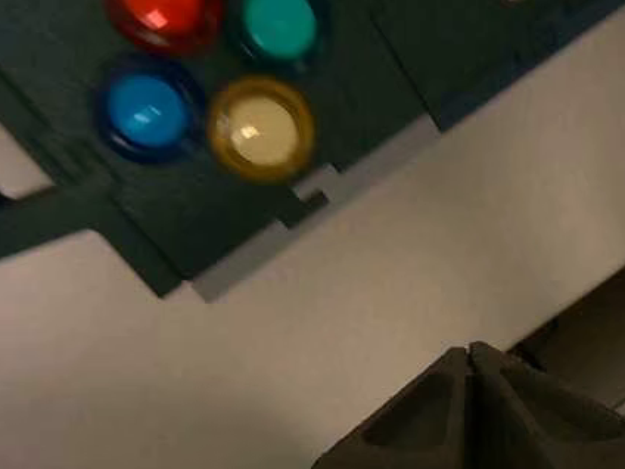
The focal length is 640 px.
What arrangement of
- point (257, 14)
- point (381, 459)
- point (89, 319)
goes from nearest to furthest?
point (381, 459) < point (257, 14) < point (89, 319)

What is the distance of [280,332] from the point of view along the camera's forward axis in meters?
0.329

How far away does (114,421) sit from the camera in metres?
0.330

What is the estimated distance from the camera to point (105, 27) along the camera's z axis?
20.6cm

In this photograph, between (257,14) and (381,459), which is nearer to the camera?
(381,459)

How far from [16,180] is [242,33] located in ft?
0.470

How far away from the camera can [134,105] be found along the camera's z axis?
0.666ft

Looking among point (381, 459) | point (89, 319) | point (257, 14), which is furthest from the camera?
point (89, 319)

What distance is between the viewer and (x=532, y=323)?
34.5cm

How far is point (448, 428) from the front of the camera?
3.59 inches

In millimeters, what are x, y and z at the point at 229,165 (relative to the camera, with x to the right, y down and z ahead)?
(-26, -22, 216)

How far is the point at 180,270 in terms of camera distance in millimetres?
226

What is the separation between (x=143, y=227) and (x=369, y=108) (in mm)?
84

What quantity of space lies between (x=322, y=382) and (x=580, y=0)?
221 mm

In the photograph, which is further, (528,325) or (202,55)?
(528,325)

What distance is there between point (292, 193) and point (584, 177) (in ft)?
0.610

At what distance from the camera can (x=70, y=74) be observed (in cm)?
20.8

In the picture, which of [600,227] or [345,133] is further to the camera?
[600,227]

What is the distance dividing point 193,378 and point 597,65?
0.260 meters

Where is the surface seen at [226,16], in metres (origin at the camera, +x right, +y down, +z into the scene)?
(-0.025, -0.067, 0.207)

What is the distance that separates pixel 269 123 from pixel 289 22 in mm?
31

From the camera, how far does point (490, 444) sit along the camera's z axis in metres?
0.114

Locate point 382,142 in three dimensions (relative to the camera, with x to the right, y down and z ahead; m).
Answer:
(0.025, -0.032, 0.224)
